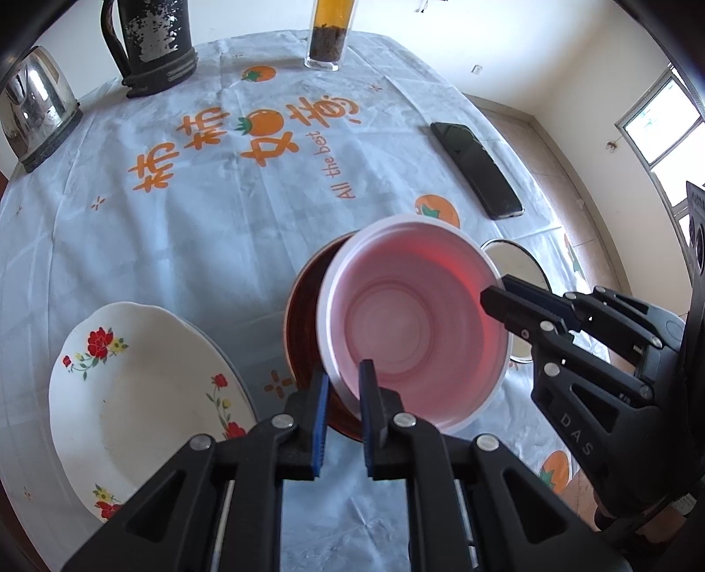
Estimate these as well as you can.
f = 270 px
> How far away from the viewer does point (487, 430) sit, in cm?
Roughly 19.9 cm.
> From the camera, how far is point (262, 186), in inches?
Approximately 8.9 in.
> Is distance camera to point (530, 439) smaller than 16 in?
yes
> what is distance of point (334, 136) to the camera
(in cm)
The depth is 26.1 cm.
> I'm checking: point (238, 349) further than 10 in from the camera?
no
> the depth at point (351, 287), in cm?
About 15.6 cm.
